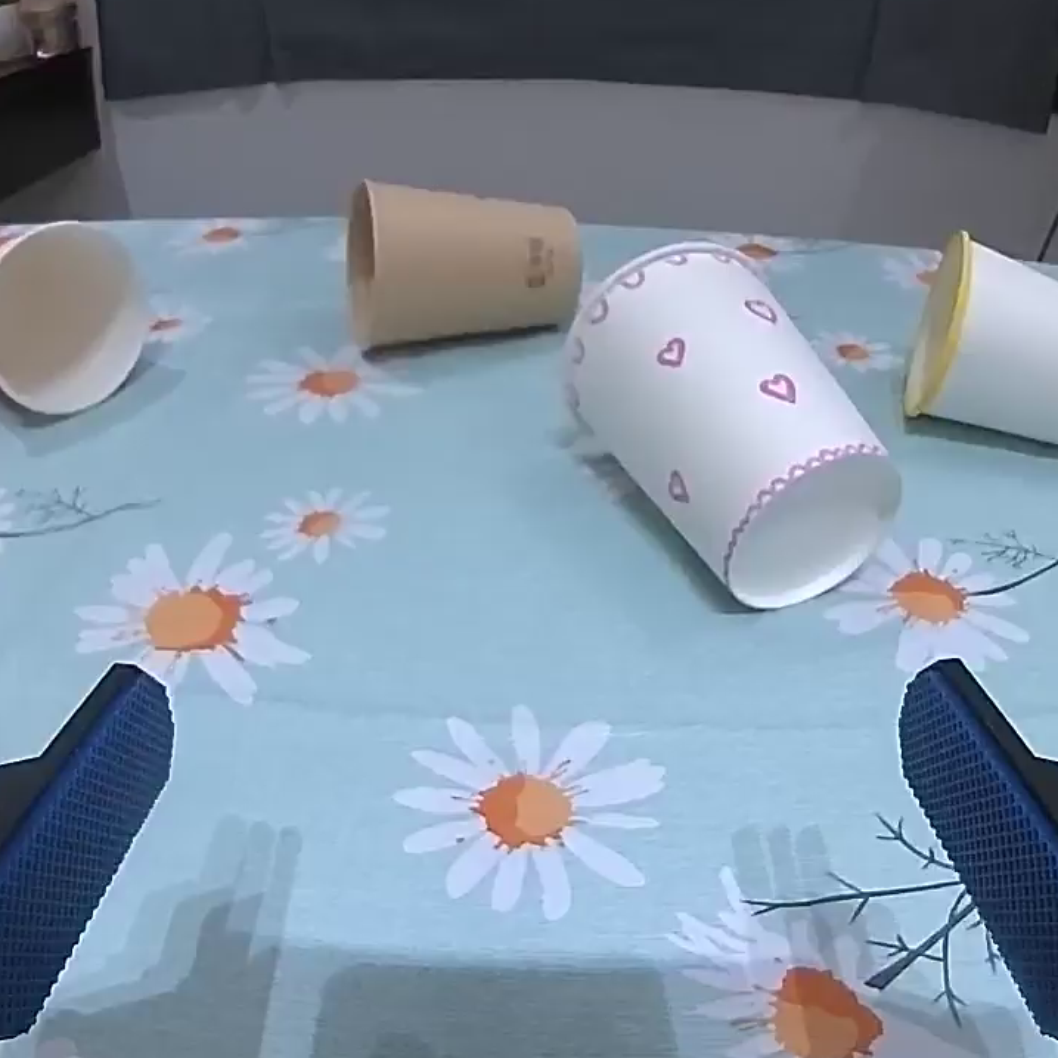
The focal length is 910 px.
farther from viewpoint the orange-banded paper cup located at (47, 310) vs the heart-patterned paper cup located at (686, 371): the orange-banded paper cup
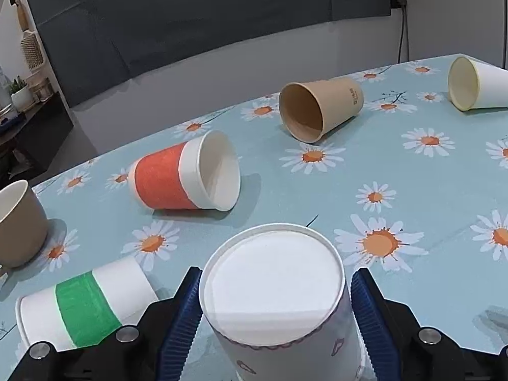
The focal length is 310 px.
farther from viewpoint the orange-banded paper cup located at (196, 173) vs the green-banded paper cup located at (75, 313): the orange-banded paper cup
